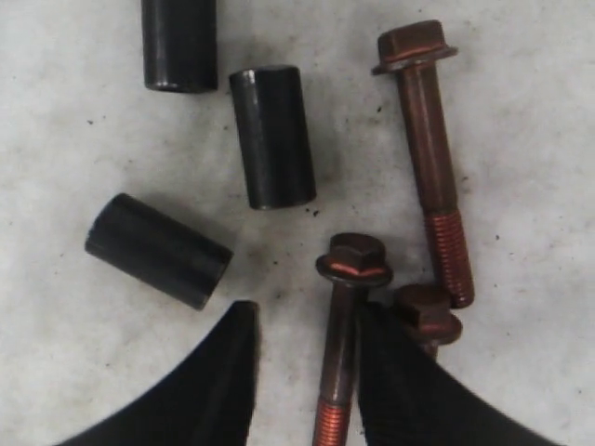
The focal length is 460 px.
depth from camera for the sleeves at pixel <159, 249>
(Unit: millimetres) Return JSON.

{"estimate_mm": 114}

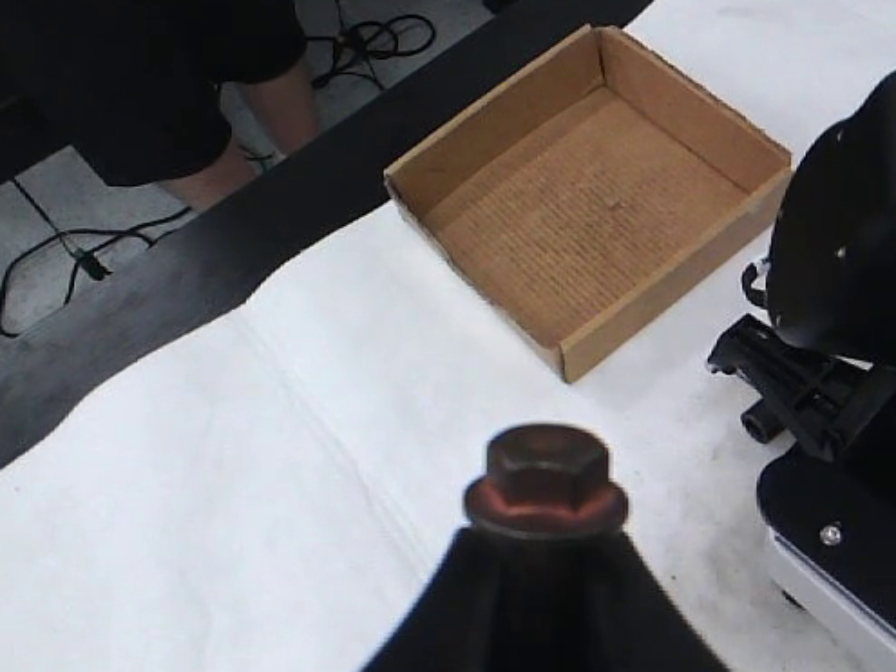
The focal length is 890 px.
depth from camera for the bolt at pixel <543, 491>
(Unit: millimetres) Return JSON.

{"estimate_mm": 104}

